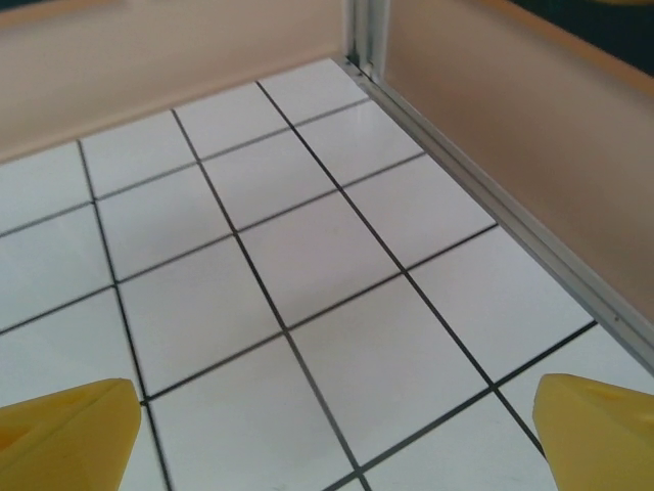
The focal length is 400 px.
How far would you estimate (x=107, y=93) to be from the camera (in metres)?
0.42

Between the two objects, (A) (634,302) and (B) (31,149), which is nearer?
(A) (634,302)

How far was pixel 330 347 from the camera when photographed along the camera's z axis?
10.83 inches

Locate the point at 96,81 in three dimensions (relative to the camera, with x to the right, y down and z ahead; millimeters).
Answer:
(-237, -173, 411)

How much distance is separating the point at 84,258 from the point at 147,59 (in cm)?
22.7

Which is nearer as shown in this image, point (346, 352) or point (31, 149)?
point (346, 352)

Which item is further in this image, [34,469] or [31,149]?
[31,149]

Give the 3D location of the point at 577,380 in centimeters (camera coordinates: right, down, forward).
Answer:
(5.3, 2.7, 8.4)

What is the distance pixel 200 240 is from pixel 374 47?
1.109 feet

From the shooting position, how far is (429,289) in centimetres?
29.7

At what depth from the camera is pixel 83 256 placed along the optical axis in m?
0.33

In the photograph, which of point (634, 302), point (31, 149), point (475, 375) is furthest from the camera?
point (31, 149)

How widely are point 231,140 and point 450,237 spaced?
23.3 cm

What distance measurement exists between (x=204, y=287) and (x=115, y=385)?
0.742ft

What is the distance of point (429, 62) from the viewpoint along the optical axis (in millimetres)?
435

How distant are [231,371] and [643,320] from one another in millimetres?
285

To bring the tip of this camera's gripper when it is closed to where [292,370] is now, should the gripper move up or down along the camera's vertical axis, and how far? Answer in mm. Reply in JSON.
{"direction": "down", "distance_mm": 46}

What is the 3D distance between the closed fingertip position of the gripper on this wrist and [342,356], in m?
0.18

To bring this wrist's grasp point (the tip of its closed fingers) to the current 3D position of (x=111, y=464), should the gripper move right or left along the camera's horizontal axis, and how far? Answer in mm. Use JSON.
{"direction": "left", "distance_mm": 46}

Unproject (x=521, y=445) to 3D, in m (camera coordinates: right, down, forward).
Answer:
(0.115, 0.115, 0.235)

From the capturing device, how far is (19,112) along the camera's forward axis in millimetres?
398

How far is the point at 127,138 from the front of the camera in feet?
1.35

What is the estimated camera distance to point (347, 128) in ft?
1.34

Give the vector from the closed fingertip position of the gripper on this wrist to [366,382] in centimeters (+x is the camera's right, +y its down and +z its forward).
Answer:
(2.4, 5.1, 16.7)

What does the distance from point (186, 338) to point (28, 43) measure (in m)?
0.32

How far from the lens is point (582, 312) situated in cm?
28.2

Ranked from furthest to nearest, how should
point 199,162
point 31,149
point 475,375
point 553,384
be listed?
point 31,149, point 199,162, point 475,375, point 553,384
